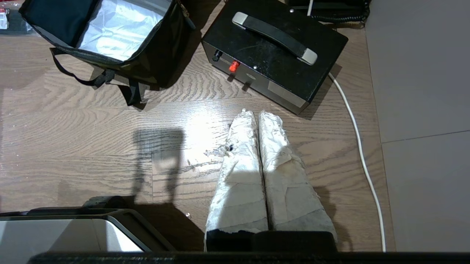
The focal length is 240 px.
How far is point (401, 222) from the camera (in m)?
0.57
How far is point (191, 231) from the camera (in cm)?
60.9
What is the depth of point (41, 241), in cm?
36.2
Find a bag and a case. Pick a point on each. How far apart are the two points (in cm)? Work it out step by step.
Bag: at (110, 40), depth ≈ 67.6 cm
Case: at (275, 51), depth ≈ 50.2 cm
Difference in the image plane ≈ 45.8 cm
Depth difference = 67.6 − 50.2 = 17.4 cm
Straight-line distance = √(difference in the image plane² + depth difference²) = √(45.8² + 17.4²) = 49.0 cm
